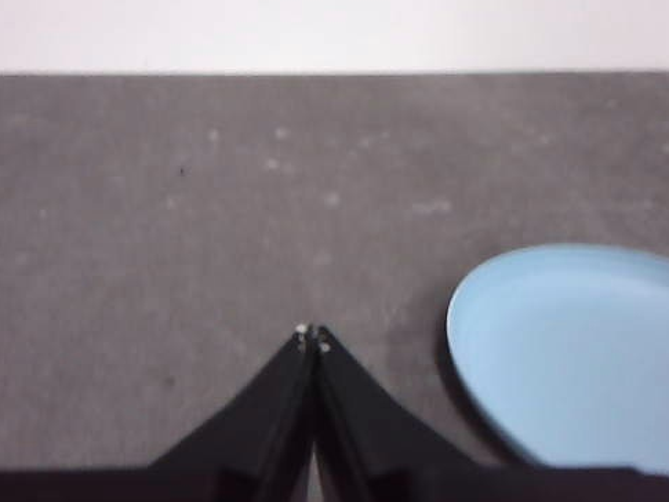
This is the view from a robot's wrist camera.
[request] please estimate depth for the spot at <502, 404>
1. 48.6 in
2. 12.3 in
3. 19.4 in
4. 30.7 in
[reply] 2
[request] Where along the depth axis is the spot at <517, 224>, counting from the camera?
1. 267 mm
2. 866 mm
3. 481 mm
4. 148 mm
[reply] 3
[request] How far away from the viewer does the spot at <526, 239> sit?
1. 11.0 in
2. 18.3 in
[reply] 2
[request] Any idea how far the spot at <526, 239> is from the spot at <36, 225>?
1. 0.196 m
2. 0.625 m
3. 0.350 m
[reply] 3
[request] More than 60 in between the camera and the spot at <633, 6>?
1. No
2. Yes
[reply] 1
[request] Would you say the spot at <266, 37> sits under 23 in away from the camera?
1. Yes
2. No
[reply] 2
